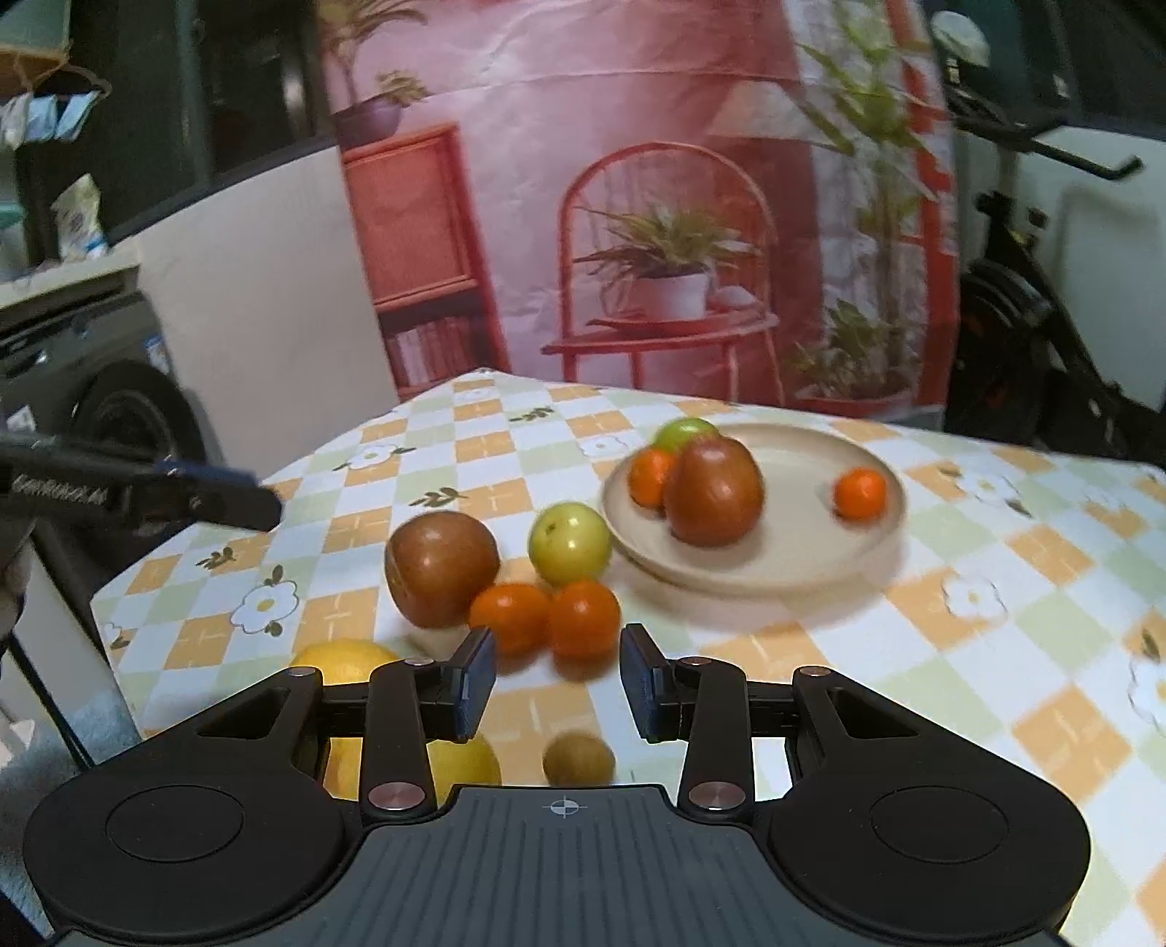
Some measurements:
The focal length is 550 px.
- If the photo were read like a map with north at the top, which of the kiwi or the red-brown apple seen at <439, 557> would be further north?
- the red-brown apple
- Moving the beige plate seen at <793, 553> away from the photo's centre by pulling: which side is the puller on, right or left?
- right
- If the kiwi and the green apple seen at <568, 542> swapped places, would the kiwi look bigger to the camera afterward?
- no
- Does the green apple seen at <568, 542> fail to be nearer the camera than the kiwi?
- yes
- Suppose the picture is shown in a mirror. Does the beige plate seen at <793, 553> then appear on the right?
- no
